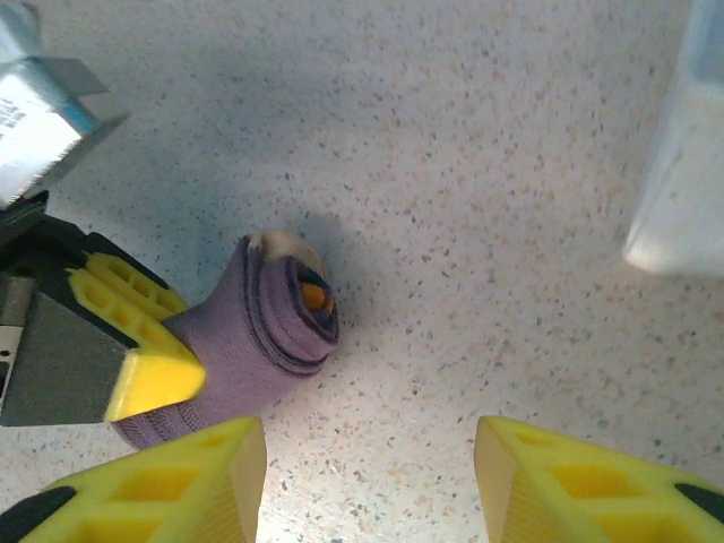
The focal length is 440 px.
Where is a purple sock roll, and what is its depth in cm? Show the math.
Location: (257, 342)
Endpoints: (177, 316), (270, 403)
Apparent size = sqrt((270 - 177)^2 + (403 - 316)^2) = 127 px
Physical size: about 5.3 cm
Depth = focal length * physical size / apparent size = 440 * 5.3 / 127 = 18.4 cm
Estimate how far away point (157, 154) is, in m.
0.30
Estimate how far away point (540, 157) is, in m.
0.20
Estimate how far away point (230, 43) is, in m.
0.30
